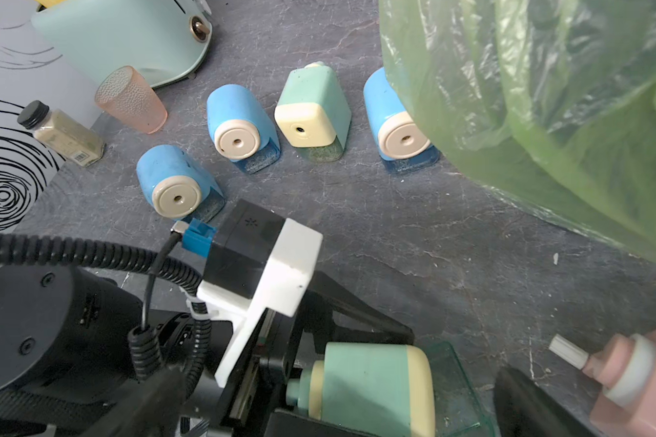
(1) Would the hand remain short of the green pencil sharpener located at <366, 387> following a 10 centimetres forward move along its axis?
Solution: no
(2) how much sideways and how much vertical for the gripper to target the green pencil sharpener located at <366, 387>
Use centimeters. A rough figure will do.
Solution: right by 1 and down by 7
